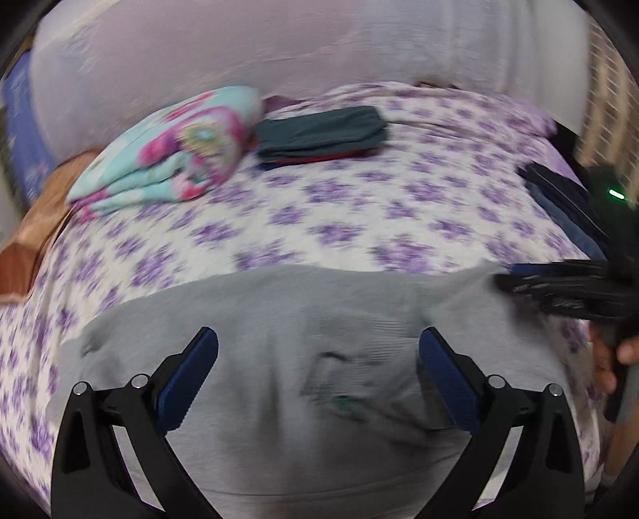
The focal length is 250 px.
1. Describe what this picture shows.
A gripper with two open jaws is over a grey garment spread on a floral bed, with folded fabrics behind it and another handheld gripper at the right.
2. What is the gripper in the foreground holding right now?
It doesn't appear to be holding anything; its open jaws are over the grey garment.
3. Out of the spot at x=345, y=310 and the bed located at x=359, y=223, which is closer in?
The spot at x=345, y=310
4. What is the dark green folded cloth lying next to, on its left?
It is next to a folded turquoise and pink blanket.
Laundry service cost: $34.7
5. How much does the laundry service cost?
$34.7
